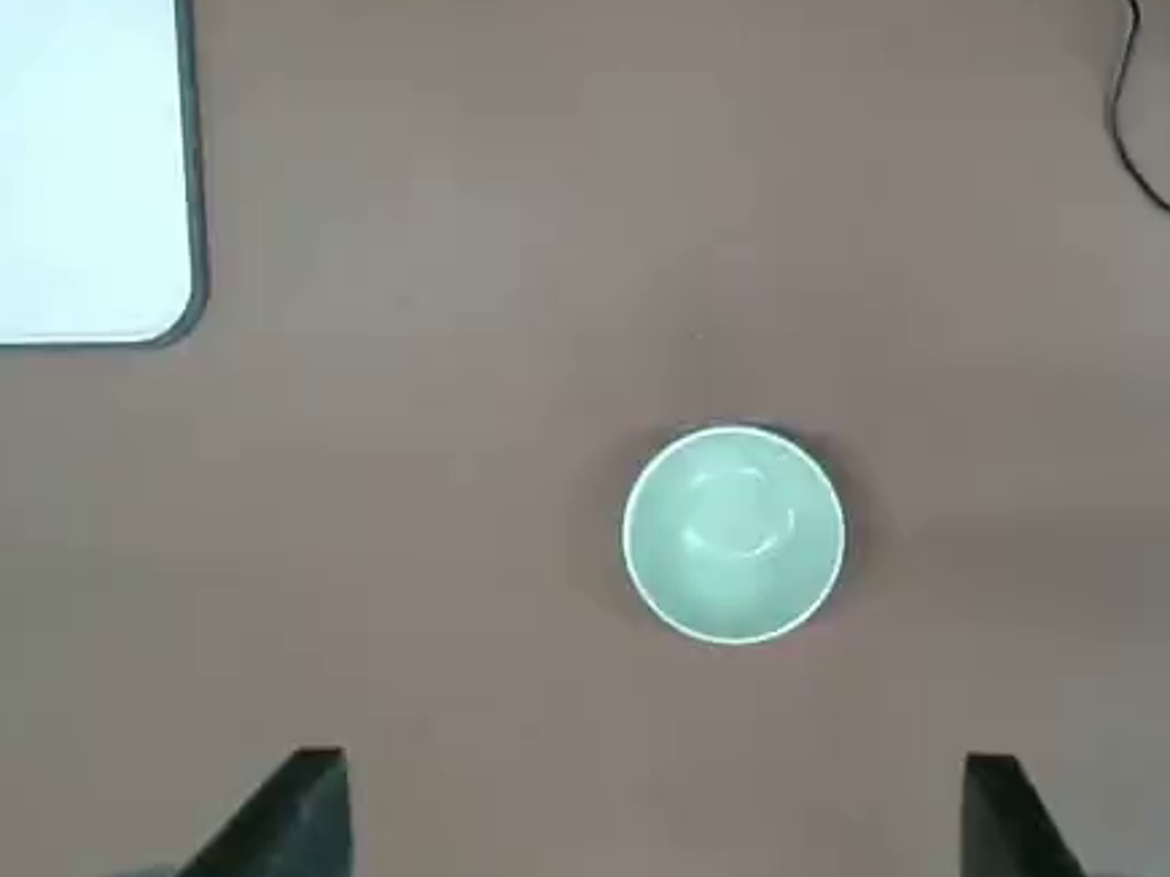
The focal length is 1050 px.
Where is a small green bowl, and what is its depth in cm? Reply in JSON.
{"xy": [732, 517], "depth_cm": 61.0}
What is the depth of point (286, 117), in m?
0.61
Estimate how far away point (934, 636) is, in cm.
62.5
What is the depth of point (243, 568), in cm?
64.0
